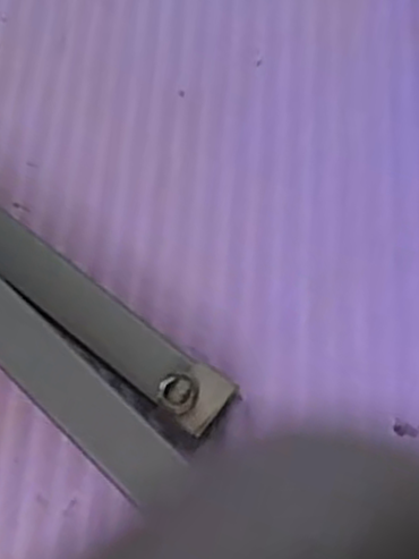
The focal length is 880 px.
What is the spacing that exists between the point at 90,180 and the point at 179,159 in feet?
0.115

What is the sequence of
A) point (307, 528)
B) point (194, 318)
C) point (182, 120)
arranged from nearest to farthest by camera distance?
point (307, 528), point (194, 318), point (182, 120)

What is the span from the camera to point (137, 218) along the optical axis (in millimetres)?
329

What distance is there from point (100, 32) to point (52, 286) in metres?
0.120

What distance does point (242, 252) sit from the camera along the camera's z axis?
12.54 inches

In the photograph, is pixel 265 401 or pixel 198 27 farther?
pixel 198 27

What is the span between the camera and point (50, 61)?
1.189 ft

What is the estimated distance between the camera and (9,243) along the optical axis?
1.016 feet

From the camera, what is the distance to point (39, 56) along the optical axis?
1.194 ft

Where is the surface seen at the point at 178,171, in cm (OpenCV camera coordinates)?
(-1.2, -4.1, 33.6)

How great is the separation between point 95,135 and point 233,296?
9.0 cm

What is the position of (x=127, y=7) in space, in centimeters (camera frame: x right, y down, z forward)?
(-3.4, -11.3, 36.6)

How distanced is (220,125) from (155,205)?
4.3 cm

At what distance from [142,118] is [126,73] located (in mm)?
22

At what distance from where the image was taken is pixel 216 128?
342 mm

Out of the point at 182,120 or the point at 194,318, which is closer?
the point at 194,318

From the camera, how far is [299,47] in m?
0.351

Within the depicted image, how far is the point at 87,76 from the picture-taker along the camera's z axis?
357 mm

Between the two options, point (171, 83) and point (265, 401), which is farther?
point (171, 83)

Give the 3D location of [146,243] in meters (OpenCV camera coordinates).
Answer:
(-0.023, -0.013, 0.324)

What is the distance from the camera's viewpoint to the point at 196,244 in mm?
320

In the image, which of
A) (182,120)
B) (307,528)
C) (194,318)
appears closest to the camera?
(307,528)

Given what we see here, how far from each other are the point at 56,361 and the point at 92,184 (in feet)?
0.274
